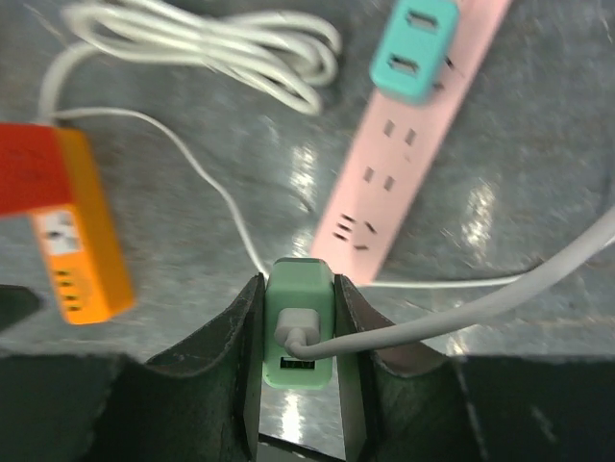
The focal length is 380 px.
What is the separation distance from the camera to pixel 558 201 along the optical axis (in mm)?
215

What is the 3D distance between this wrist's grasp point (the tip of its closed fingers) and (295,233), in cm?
12.2

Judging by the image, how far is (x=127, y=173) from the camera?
30.4 centimetres

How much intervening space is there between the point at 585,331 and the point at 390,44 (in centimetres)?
20.4

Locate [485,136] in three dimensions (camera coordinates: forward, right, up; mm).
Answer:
(220, 106, 56)

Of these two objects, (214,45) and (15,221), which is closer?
(214,45)

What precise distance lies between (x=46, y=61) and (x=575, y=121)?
0.383 meters

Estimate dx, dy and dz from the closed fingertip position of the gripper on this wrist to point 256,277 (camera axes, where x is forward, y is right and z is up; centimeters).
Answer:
(-0.8, -1.7, 0.4)

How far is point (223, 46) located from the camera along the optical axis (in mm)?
225

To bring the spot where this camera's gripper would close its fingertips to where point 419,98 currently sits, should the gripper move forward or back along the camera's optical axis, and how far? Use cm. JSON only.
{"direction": "forward", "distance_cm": 2.0}

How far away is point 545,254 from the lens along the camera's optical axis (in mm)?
223

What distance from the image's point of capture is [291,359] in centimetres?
13.2

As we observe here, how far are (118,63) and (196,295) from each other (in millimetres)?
191

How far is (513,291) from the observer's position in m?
0.074

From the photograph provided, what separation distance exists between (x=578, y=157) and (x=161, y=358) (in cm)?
23.5

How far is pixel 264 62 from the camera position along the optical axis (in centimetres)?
21.5

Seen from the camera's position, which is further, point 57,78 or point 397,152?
point 57,78

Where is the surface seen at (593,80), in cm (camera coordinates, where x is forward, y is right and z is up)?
(19.9, 15.4, 8.1)

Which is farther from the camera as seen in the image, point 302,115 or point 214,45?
point 302,115

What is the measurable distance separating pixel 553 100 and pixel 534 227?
0.072m

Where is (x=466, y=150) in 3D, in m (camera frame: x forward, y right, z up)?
(0.225, 0.097, 0.049)

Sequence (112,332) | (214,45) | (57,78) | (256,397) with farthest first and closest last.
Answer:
1. (112,332)
2. (57,78)
3. (214,45)
4. (256,397)

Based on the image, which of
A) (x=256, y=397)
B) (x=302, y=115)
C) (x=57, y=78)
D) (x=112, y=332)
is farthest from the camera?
(x=112, y=332)

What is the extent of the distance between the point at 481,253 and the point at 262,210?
0.491ft

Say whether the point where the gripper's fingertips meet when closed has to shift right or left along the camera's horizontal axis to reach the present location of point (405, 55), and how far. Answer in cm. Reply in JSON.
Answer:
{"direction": "right", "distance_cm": 4.4}

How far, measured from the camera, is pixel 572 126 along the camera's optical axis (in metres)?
0.206

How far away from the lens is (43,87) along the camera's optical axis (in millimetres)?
312
